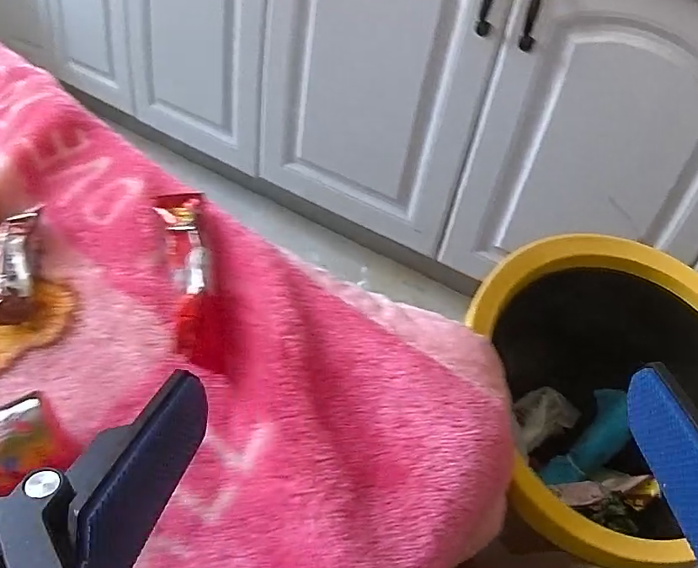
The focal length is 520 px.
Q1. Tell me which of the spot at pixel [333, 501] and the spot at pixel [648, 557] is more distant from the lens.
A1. the spot at pixel [648, 557]

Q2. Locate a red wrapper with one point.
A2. [193, 282]

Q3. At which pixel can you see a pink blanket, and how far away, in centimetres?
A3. [277, 375], 22.2 centimetres

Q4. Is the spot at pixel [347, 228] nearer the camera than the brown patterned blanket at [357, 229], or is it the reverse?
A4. There isn't a brown patterned blanket in this view.

